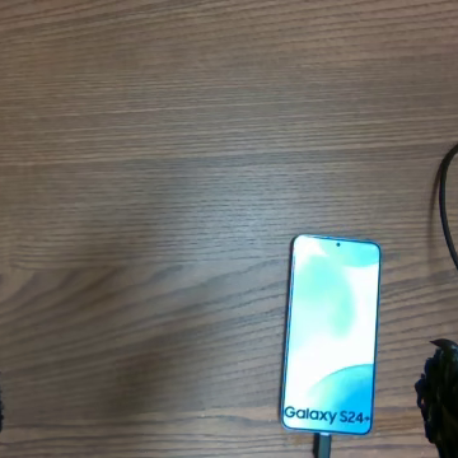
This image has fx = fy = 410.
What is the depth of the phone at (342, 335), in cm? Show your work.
True span ~ 7.5 cm
Opposite edges: (286, 332), (375, 337)
Apparent span = sqrt((375 - 286)**2 + (337 - 332)**2) = 89 px
Depth = focal length * true span / apparent span = 410 * 7.5 / 89 = 34.6 cm
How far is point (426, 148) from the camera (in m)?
0.37
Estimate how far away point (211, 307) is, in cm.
34.7
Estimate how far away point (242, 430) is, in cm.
33.7
